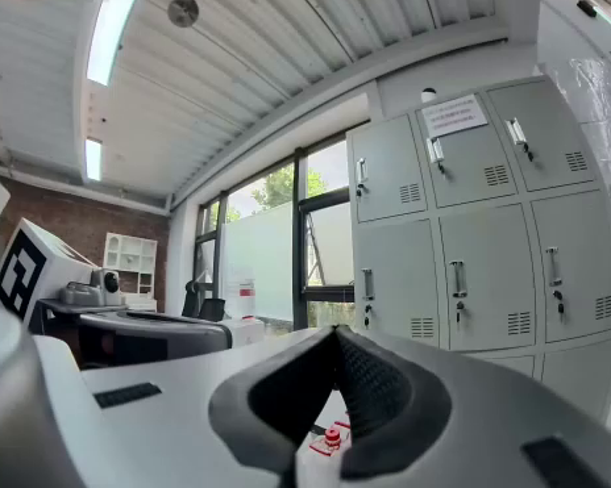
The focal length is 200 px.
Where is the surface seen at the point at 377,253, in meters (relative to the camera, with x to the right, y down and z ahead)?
(0.242, 0.034, 0.646)

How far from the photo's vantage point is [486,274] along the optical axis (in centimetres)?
42.1

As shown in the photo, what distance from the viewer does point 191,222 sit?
11.595 feet

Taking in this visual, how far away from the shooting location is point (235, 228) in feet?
9.18

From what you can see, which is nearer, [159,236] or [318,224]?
[318,224]

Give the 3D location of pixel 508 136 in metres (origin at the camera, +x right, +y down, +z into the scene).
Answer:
(0.636, -0.340, 0.379)

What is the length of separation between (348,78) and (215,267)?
113.20 inches

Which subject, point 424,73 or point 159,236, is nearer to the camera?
point 424,73

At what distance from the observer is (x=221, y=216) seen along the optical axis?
3.06 metres

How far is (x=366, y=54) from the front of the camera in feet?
3.82

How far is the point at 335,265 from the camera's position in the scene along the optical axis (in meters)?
1.73

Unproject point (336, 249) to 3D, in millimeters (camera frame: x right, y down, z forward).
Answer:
(268, 48, 1725)

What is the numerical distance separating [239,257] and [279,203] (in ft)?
3.11

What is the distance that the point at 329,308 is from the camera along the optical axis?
68.24 inches

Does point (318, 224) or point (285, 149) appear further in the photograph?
point (285, 149)

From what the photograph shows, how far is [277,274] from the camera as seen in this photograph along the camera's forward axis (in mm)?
2114

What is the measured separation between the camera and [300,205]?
188.0 cm

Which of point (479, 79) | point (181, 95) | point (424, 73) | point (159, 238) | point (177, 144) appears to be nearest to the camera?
point (479, 79)

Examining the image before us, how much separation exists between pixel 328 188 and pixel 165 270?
12.426 feet

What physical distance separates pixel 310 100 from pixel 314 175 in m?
0.71

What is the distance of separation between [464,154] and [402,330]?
2.022 feet

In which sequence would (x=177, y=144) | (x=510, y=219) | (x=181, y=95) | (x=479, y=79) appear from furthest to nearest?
(x=177, y=144) > (x=181, y=95) > (x=479, y=79) > (x=510, y=219)

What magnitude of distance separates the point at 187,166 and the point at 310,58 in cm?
251.0
